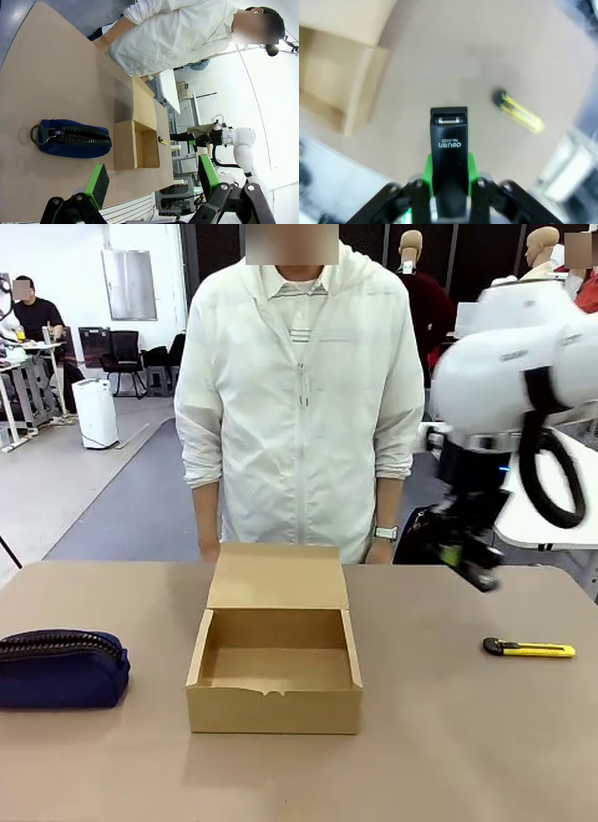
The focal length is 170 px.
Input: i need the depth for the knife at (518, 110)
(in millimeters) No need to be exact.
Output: 364 millimeters
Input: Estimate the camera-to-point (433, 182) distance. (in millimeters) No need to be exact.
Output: 118 millimeters
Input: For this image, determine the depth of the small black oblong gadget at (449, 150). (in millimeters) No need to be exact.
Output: 117 millimeters
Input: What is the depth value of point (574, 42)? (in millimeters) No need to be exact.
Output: 317 millimeters
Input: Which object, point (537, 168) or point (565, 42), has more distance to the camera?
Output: Point (537, 168)
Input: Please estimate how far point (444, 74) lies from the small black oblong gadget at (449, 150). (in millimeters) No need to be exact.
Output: 251 millimeters
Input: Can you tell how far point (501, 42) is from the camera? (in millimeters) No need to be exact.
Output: 322 millimeters
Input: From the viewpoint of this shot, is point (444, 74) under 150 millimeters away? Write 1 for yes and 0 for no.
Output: 0
